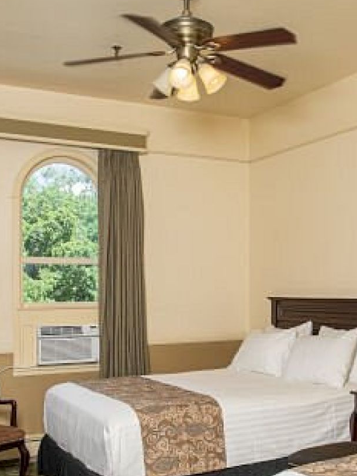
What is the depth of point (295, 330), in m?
5.277
